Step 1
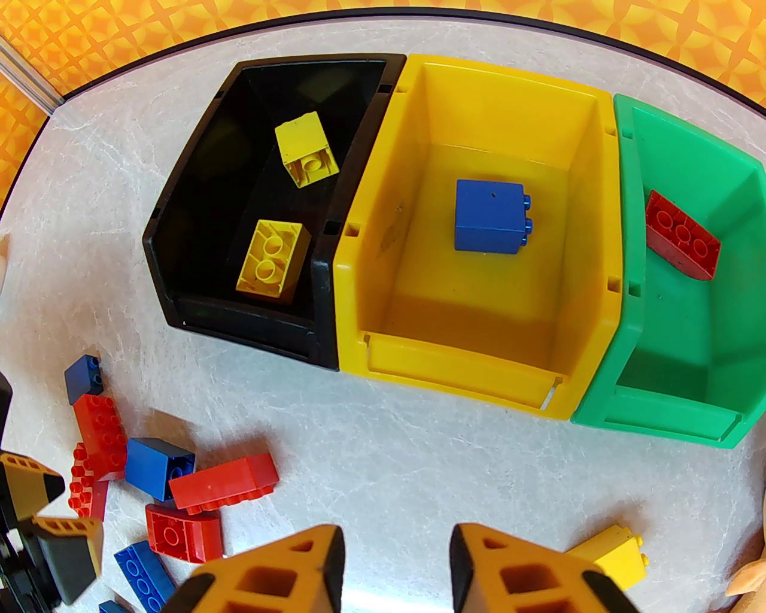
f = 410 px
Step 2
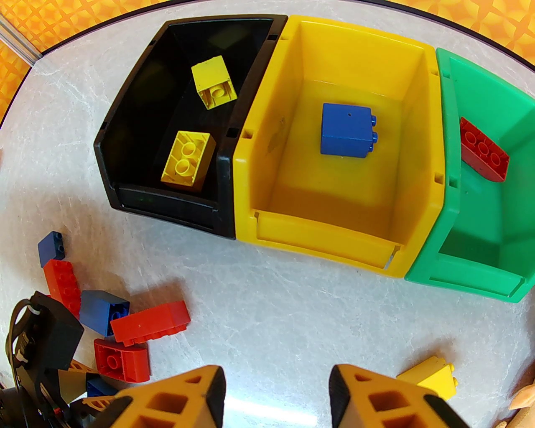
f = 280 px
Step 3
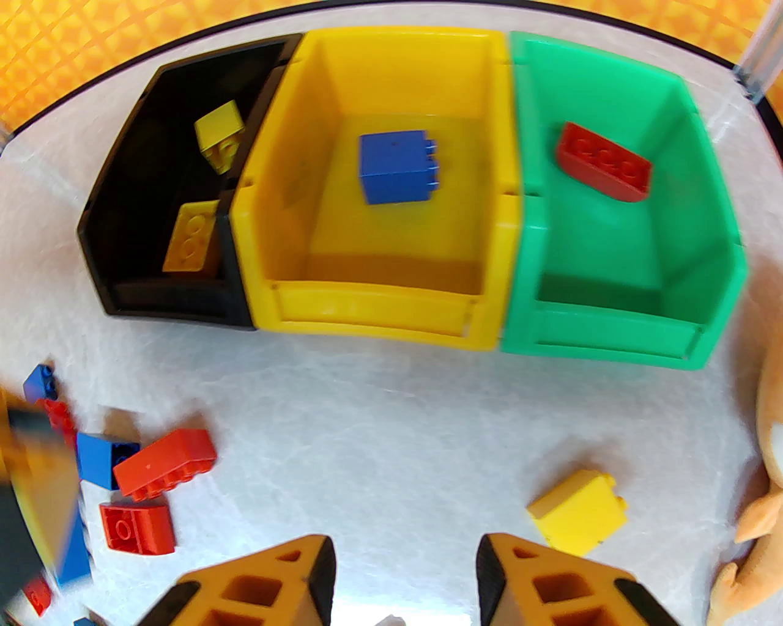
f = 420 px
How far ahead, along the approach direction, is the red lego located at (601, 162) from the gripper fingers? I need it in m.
0.181 m along the approach axis.

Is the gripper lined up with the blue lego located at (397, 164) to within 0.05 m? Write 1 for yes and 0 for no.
0

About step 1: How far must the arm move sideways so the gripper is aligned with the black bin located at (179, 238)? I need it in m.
Best guess: 0.125 m to the left.

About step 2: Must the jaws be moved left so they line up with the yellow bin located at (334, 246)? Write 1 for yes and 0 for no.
0

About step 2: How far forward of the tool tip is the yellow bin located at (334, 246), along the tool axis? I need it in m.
About 0.095 m, forward only.

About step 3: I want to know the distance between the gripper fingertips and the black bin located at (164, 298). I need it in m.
roughly 0.188 m

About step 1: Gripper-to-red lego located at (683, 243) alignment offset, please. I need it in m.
Shift it 0.187 m to the right and 0.043 m up.

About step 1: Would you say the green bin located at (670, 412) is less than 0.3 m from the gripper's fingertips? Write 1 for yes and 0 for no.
1

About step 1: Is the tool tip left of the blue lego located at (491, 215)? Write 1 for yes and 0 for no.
1

